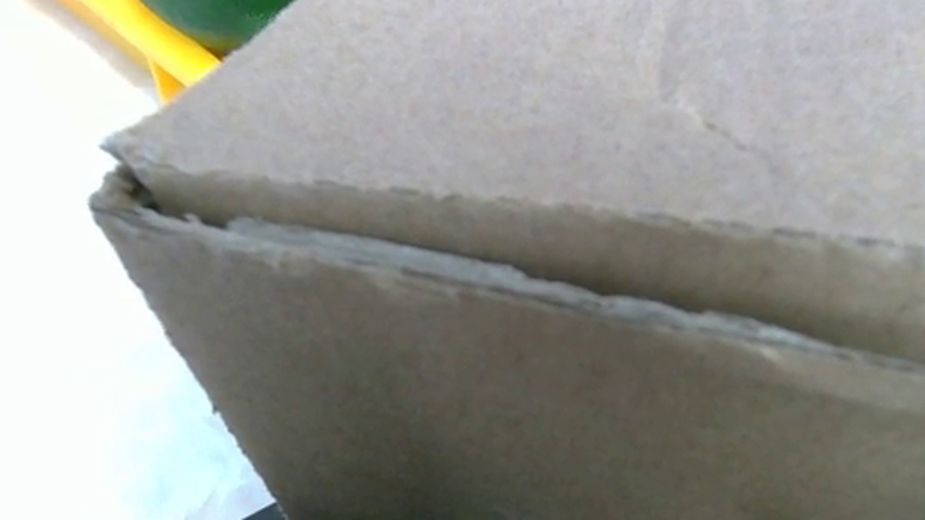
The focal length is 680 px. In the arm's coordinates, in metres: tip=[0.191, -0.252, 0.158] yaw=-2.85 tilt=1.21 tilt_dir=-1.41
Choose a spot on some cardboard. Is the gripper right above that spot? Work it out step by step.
Cardboard: at (774, 133)
Where the gripper would land: (543, 444)
Offset right in the image ≈ -0.017 m, after correcting for the viewing angle (in raw pixels, the point is right of the landing spot)
Offset up in the image ≈ 0.001 m
Image right, in the arm's axes = (cos(yaw), sin(yaw)) = (cos(-2.85), sin(-2.85)) = (-0.958, -0.287)
Image up, in the arm's axes = (-sin(yaw), cos(yaw)) = (0.287, -0.958)
Move = offset right × image right + offset up × image up = -0.017 × (-0.958, -0.287) + 0.001 × (0.287, -0.958) = (0.017, 0.004) m
Target = tip + move = (0.191, -0.252) + (0.017, 0.004) = (0.208, -0.248) m
Length of the move = √(0.017² + 0.004²) = 0.017 m
Lined up (within 0.02 m)? 0.017 < 0.02, so yes
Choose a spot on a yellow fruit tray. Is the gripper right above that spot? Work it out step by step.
Yellow fruit tray: at (138, 38)
Where the gripper would land: (543, 444)
Offset right in the image ≈ -0.122 m
Offset up in the image ≈ 0.149 m
Image right, in the arm's axes = (cos(yaw), sin(yaw)) = (cos(-2.85), sin(-2.85)) = (-0.958, -0.287)
Image up, in the arm's axes = (-sin(yaw), cos(yaw)) = (0.287, -0.958)
Move = offset right × image right + offset up × image up = -0.122 × (-0.958, -0.287) + 0.149 × (0.287, -0.958) = (0.160, -0.108) m
Target = tip + move = (0.191, -0.252) + (0.160, -0.108) = (0.351, -0.360) m
Length of the move = √(0.160² + (-0.108)²) = 0.193 m
Lined up (within 0.02 m)? 0.193 ≥ 0.02, so no
